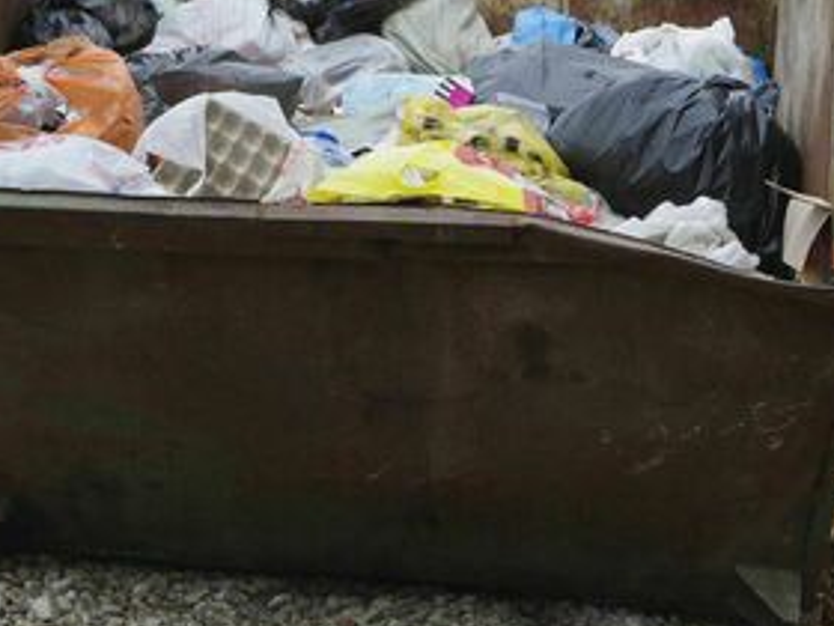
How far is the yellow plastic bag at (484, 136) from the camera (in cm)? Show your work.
Edges: (398, 115), (565, 165)
True size: about 39.2 cm
Size in the image = sqrt((565 - 398)^2 + (165 - 115)^2) = 174 px
Focal length: about 1940 px
Distance from the camera = focal length * true size / size in the image = 1940 * 39.2 / 174 = 437.1 cm
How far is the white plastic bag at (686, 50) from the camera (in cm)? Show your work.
Edges: (611, 45), (759, 64)
True size: about 41.8 cm
Size in the image = sqrt((759 - 611)^2 + (64 - 45)^2) = 149 px
Distance from the camera = focal length * true size / size in the image = 1940 * 41.8 / 149 = 544.2 cm
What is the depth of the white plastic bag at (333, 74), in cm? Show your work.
Edges: (301, 109), (404, 54)
True size: about 33.2 cm
Size in the image = sqrt((404 - 301)^2 + (109 - 54)^2) = 117 px
Distance from the camera = focal length * true size / size in the image = 1940 * 33.2 / 117 = 550.5 cm
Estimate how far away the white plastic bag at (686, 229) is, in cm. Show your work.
Edges: (616, 225), (758, 265)
True size: about 30.5 cm
Size in the image = sqrt((758 - 616)^2 + (265 - 225)^2) = 148 px
Distance from the camera = focal length * true size / size in the image = 1940 * 30.5 / 148 = 399.8 cm
